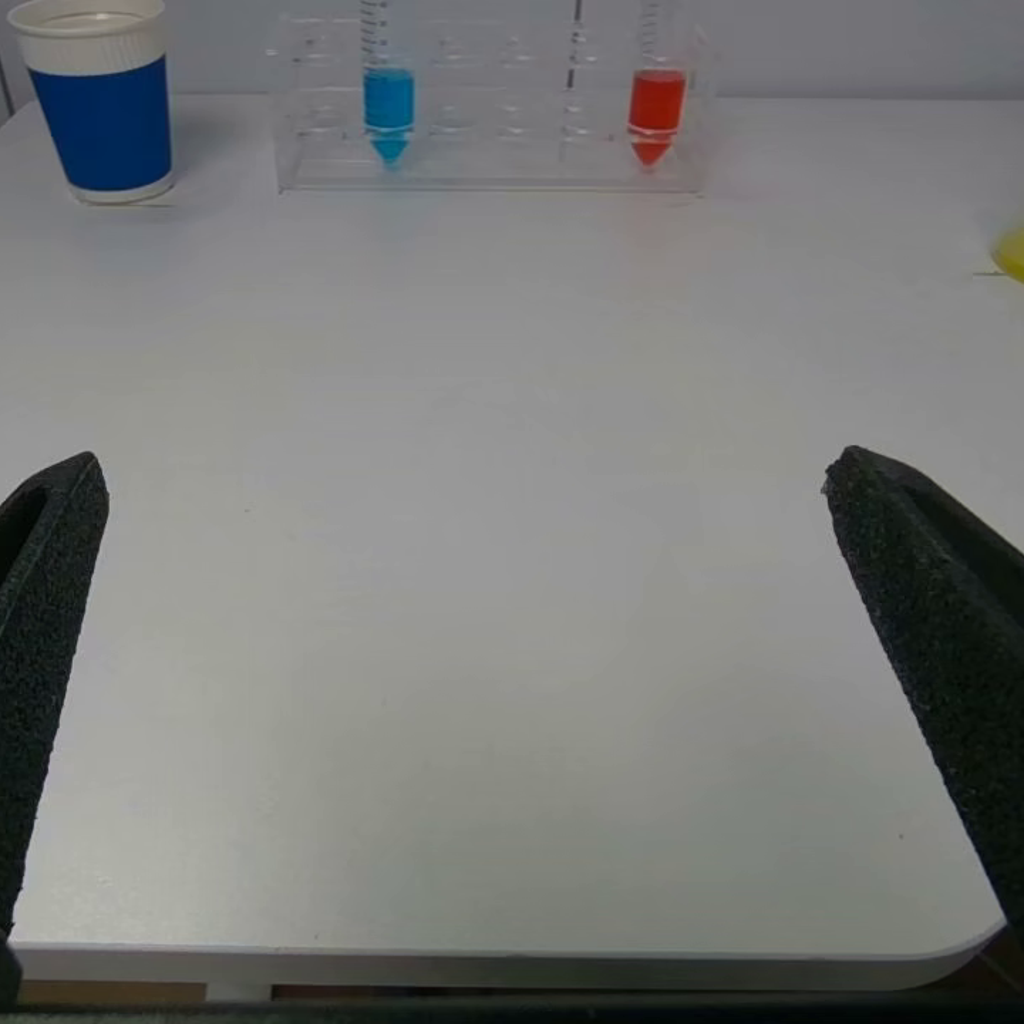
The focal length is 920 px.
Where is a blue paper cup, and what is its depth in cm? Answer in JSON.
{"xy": [108, 151], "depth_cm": 48.5}
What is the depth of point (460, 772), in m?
0.240
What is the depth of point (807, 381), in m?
0.373
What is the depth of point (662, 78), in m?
0.491
